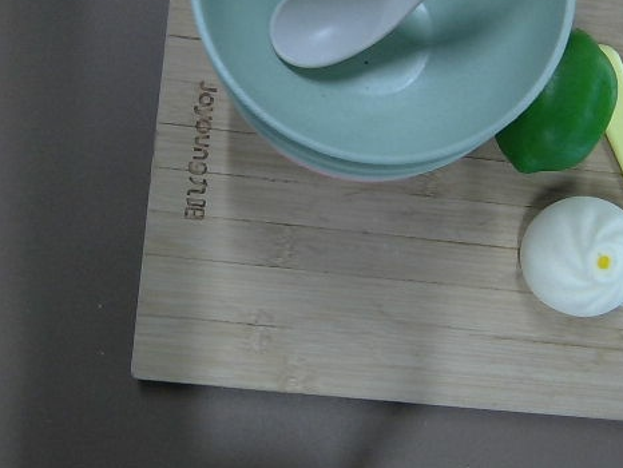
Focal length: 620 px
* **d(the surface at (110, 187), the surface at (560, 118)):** 230 mm.
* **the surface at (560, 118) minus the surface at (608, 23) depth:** -47 mm.
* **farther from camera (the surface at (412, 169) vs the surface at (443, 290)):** The surface at (443, 290).
